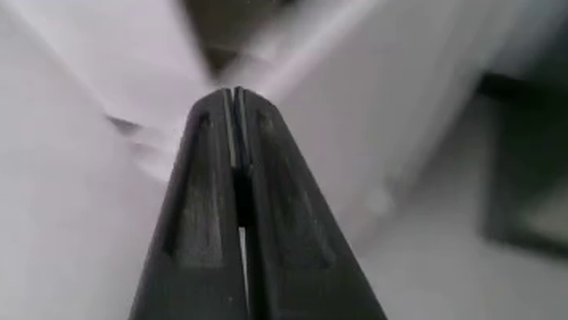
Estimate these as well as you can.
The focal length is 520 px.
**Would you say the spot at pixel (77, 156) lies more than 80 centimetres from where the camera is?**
Yes

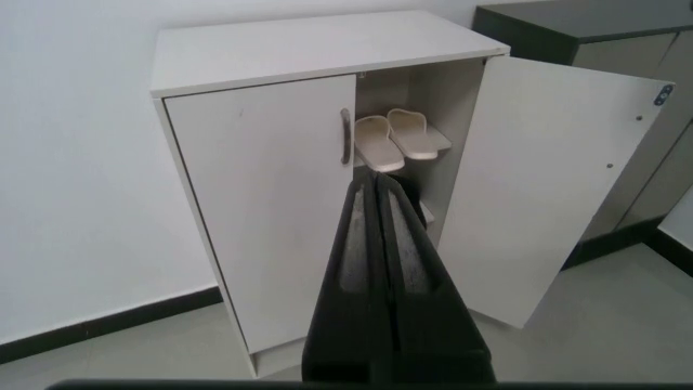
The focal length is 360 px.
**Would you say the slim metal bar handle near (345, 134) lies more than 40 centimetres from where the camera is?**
Yes

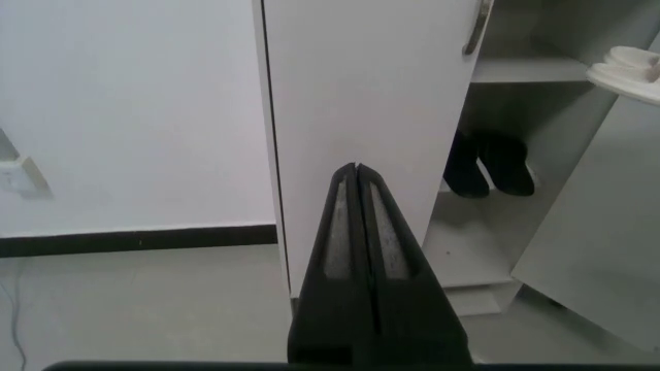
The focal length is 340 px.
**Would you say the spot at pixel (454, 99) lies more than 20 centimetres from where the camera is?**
Yes

